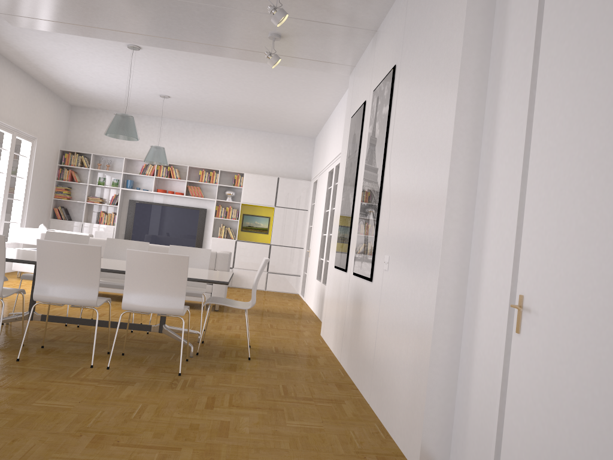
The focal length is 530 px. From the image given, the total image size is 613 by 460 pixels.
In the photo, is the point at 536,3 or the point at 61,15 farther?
the point at 61,15

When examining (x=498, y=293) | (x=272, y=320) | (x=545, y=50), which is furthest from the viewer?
(x=272, y=320)

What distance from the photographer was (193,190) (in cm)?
1141

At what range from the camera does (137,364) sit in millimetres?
4278

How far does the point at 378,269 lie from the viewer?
4108mm

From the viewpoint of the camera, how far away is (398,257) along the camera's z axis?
3.59 metres

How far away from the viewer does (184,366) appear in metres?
4.39

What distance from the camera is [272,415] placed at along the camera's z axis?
3411 mm

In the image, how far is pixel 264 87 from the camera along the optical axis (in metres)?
8.45

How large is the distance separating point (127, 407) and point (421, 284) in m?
1.94

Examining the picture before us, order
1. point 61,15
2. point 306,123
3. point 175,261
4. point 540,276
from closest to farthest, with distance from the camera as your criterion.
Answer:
point 540,276 < point 175,261 < point 61,15 < point 306,123

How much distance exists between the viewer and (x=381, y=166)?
4338mm

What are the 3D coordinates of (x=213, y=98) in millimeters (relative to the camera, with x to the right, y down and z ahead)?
(-1666, -2153, 9501)

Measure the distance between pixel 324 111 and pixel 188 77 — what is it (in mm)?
2466

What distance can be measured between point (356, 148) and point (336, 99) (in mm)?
3240

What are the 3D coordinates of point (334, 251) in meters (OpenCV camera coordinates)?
(0.34, 0.39, 6.33)

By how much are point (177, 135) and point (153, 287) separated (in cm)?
817

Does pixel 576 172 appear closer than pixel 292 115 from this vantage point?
Yes

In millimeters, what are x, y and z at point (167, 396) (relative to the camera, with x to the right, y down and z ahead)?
(-927, 1190, 3552)

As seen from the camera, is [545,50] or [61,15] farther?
[61,15]

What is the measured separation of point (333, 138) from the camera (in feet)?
29.6

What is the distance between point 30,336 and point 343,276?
9.92 ft

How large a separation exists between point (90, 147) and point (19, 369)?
8619mm
